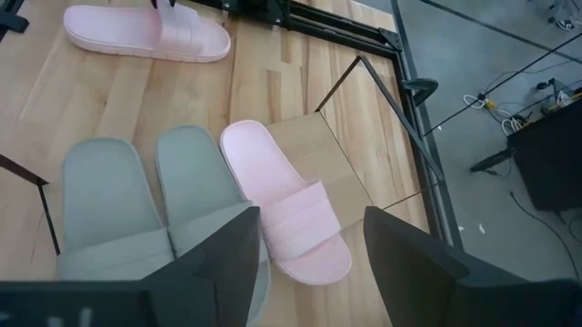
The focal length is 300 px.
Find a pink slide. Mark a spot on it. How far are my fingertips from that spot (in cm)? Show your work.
Where the fingertips would meet: pixel (317, 215), depth ≈ 10.9 cm
Pink slide: pixel (306, 244), depth ≈ 35.9 cm
Forward = object depth - fingertip depth = 35.9 - 10.9 = 25.0 cm
Right of the fingertips ≈ 1.1 cm
Down from the fingertips ≈ 7.8 cm
Total distance = sqrt(forward^2 + right^2 + down^2) = sqrt(25.0^2 + 1.1^2 + 7.8^2) = 26.2 cm
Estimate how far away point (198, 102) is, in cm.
50.3
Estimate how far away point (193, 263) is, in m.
0.063
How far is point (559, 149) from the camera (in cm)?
193.8
